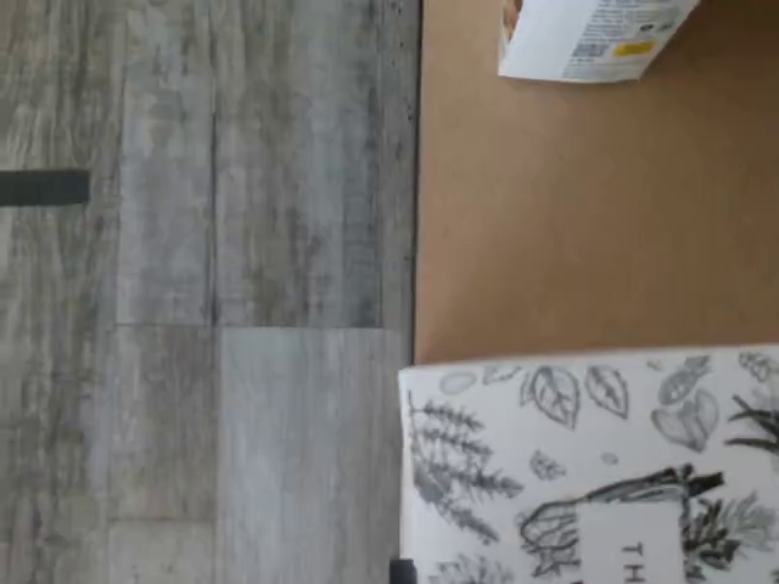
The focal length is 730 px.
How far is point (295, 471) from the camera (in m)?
0.367
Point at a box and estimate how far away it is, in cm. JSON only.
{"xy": [579, 41], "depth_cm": 26.3}
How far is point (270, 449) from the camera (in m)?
0.368
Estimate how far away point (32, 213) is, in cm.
37.9
